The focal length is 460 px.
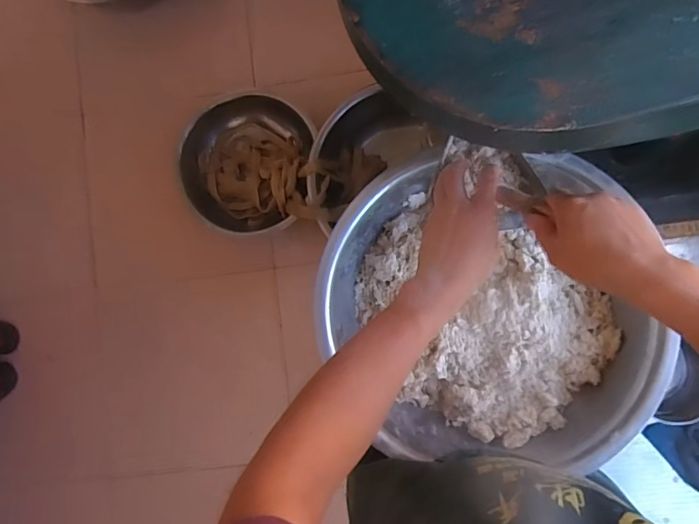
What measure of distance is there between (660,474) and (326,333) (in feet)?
2.317

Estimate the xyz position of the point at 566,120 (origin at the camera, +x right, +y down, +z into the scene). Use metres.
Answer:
(0.134, -0.087, 0.282)

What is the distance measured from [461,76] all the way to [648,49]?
0.373 feet

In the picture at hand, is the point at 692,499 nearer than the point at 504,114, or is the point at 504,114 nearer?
the point at 504,114

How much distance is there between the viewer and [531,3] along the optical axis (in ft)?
0.936

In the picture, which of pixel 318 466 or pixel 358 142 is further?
pixel 358 142

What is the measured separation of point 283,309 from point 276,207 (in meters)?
0.323

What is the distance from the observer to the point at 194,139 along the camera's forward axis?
55.42 inches

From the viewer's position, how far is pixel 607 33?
28.0 centimetres

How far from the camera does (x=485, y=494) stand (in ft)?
1.290

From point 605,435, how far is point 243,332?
1.380 meters

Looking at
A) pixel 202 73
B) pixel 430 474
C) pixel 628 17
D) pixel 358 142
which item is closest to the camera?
pixel 628 17

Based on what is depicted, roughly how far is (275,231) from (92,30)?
919 mm

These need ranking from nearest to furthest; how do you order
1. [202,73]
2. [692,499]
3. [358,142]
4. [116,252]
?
[692,499], [358,142], [116,252], [202,73]

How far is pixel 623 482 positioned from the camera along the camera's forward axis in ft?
2.807

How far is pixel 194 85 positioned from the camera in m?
1.810

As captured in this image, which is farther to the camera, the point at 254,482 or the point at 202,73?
the point at 202,73

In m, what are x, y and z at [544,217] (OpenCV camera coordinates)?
(0.191, -0.044, 0.447)

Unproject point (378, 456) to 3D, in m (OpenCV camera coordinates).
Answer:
(0.038, 0.250, 0.593)

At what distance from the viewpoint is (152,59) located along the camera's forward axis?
1694 mm

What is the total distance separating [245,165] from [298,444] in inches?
47.83

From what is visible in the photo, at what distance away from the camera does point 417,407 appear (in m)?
0.684

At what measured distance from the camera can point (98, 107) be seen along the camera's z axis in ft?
5.167
